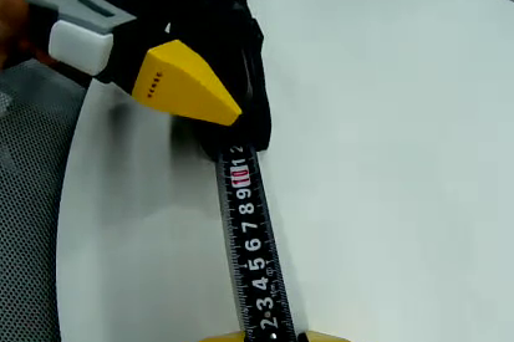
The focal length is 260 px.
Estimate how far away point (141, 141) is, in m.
0.179
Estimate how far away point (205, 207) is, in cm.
15.5
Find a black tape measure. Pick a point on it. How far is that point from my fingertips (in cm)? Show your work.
Where the fingertips would meet: pixel (276, 330), depth ≈ 12.5 cm
Black tape measure: pixel (260, 289), depth ≈ 12.0 cm
Ahead = object depth - fingertip depth = 12.0 - 12.5 = -0.5 cm
Right of the fingertips ≈ -0.8 cm
Down from the fingertips ≈ -2.5 cm
Straight-line distance = √(ahead² + right² + down²) = √((-0.5)² + (-0.8)² + (-2.5)²) = 2.7 cm
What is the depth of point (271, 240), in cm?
12.8
